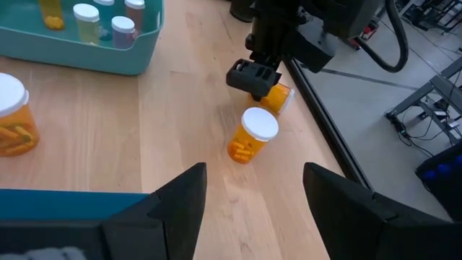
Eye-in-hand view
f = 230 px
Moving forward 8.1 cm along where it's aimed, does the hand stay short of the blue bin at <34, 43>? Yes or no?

yes

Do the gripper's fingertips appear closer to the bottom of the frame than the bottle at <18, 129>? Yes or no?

yes

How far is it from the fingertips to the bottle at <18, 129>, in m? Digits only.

0.216

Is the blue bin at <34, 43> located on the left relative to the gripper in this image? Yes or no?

yes

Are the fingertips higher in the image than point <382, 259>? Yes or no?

yes

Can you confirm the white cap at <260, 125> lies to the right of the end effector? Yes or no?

yes

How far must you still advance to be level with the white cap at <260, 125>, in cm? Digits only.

15.6

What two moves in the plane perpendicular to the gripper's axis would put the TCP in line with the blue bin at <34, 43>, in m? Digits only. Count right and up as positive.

[-0.228, 0.056]

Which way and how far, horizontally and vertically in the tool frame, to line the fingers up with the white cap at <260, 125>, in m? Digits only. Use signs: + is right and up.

[0.022, -0.032]

